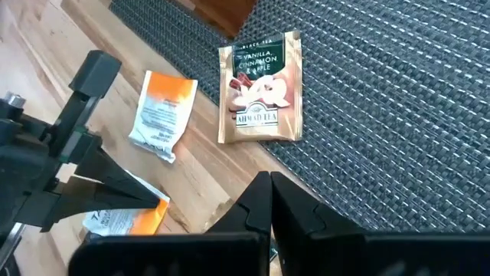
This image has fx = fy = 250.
1. how much do we shift the wrist sideways to center the fingers on the brand label seen at <257, 116>
In mm, please. Use signs: + is left.
+4
2. how much further does the gripper need to advance to be level with the green label seen at <259, 54>
In mm, please.
99
3. What forward advance puts the fingertips level with the brand label seen at <257, 116> (mm)?
78
